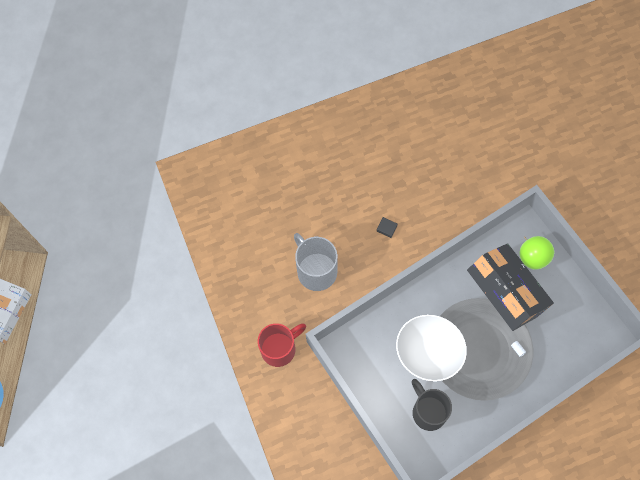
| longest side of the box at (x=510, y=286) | 0.17 m |
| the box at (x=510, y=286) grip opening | 0.11 m |
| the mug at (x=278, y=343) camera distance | 1.93 m |
